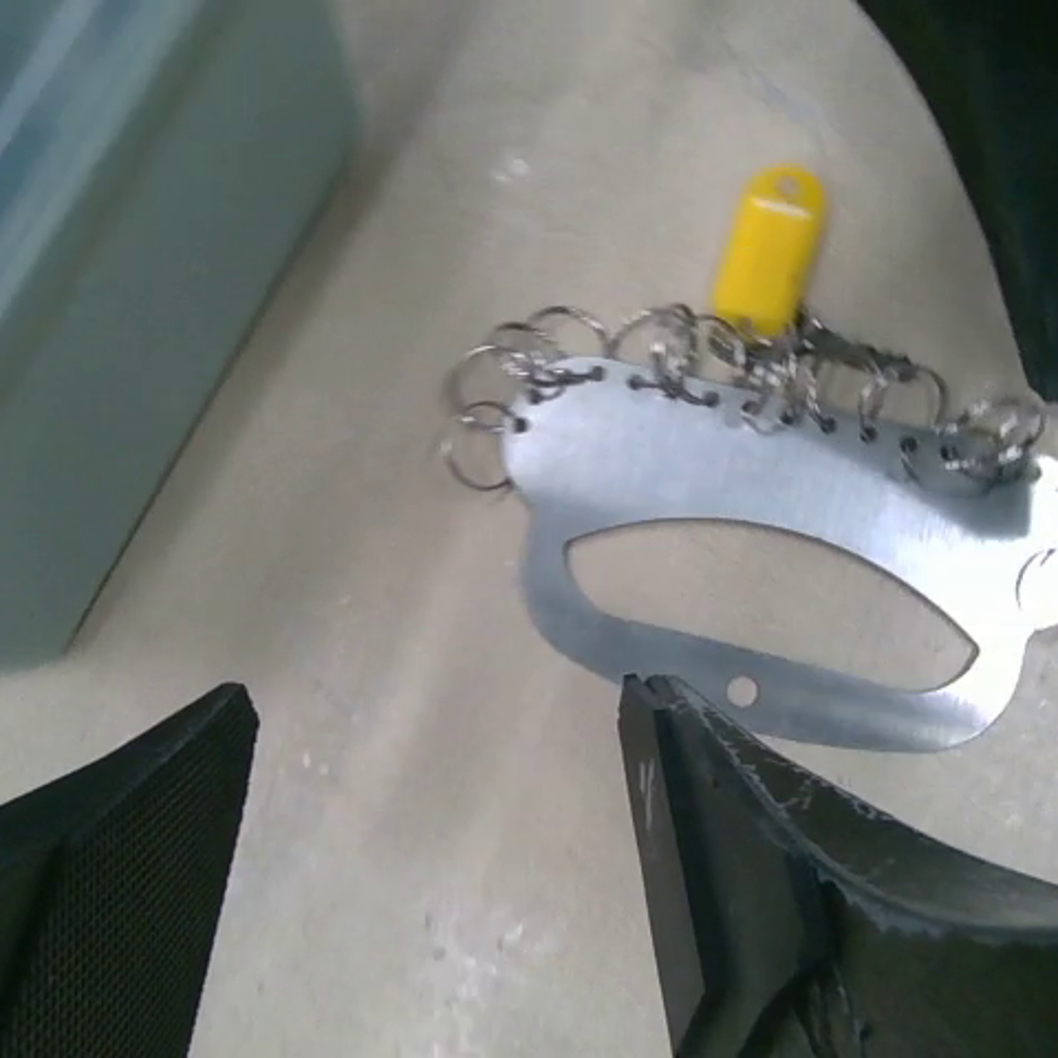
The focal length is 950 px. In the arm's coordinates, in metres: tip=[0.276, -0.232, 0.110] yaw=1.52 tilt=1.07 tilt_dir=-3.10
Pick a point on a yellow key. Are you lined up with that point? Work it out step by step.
Yellow key: at (763, 274)
Spot straight below the gripper: (530, 713)
Offset right in the picture ≈ 0.063 m
Offset up in the picture ≈ 0.113 m
Picture right, in the arm's axes = (cos(yaw), sin(yaw)) = (cos(1.52), sin(1.52)) = (0.051, 0.999)
Picture up, in the arm's axes = (-sin(yaw), cos(yaw)) = (-0.999, 0.051)
Move = offset right × picture right + offset up × picture up = 0.063 × (0.051, 0.999) + 0.113 × (-0.999, 0.051) = (-0.110, 0.069) m
Goal = tip + move = (0.276, -0.232) + (-0.110, 0.069) = (0.166, -0.163) m
Distance to move = √((-0.110)² + 0.069²) = 0.130 m
Lined up (within 0.02 m)? 0.130 ≥ 0.02, so no
